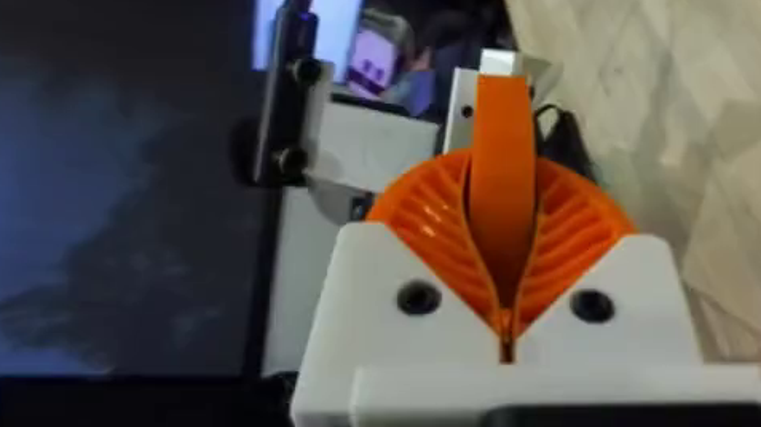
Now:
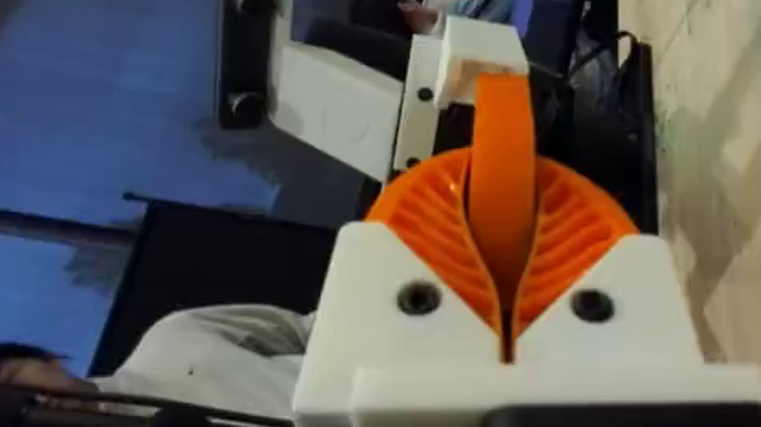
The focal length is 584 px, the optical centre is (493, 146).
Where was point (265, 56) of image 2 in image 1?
[302, 118]
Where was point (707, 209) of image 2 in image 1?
[654, 209]
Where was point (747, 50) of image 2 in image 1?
[659, 91]
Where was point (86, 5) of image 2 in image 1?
out of view
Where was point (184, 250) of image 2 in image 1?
out of view
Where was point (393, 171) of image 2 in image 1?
hidden
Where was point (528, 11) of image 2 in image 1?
hidden
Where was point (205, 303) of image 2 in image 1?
out of view
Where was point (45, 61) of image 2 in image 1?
out of view
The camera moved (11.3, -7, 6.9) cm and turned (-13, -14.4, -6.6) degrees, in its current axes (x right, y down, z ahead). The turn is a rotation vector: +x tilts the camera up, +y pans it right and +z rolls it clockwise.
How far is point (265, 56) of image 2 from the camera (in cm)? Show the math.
Same point in image 1: (302, 118)
Lens distortion: small
Corrected for the turn = (302, 118) rotated by (13, 14.4, 6.6) degrees = (463, -28)
Parallax in x = 463 − 265 = 198 px
Pixels from centre = 463 − 493 = -30 px
Depth = (focal length × move right − pixels from centre × move ahead) / parallax = (584 × 11.3 − (-30) × 6.9) / 198 = (6599.2 − (-207)) / 198 = 6806.2 / 198 = 34.4 cm
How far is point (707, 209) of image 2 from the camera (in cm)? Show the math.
Same point in image 1: (654, 209)
Lens distortion: small
Corrected for the turn = (654, 209) rotated by (13, 14.4, 6.6) degrees = (826, 104)
Parallax in x = 826 − 707 = 119 px
Pixels from centre = 826 − 493 = 333 px
Depth = (focal length × move right − pixels from centre × move ahead) / parallax = (584 × 11.3 − 333 × 6.9) / 119 = (6599.2 − 2297.7) / 119 = 4301.5 / 119 = 36.1 cm
